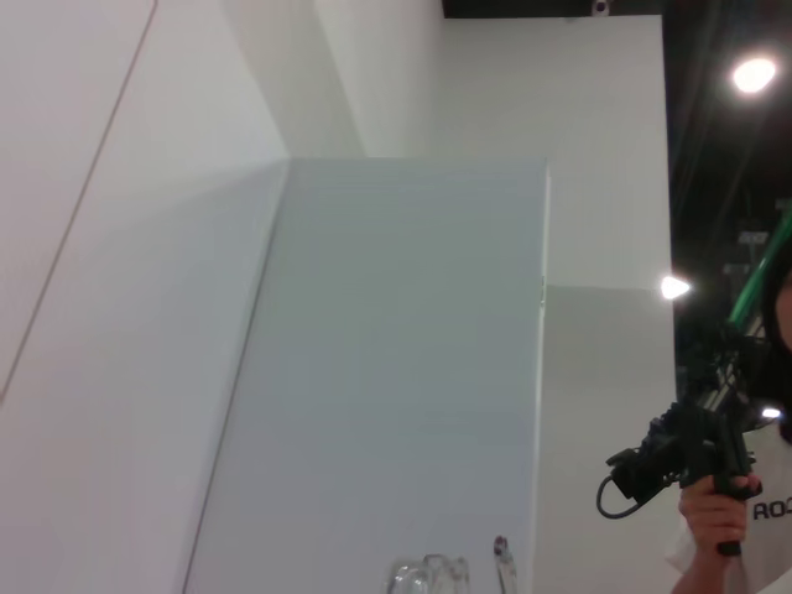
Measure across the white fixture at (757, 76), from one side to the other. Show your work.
True span ≈ 13.6 cm
Opposite edges: (743, 62), (765, 85)
Span in pixels = sqrt((765 - 743)^2 + (85 - 62)^2) = 32 px
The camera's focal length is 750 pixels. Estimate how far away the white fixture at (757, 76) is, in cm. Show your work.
Depth = focal length * true span / span in pixels = 750 * 13.6 / 32 = 318.8 cm
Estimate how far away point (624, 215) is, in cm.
214.5
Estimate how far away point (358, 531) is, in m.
0.862
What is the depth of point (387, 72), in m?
1.851
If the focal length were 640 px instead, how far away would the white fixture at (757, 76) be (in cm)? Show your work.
Depth = focal length * true span / span in pixels = 640 * 13.6 / 32 = 272.0 cm
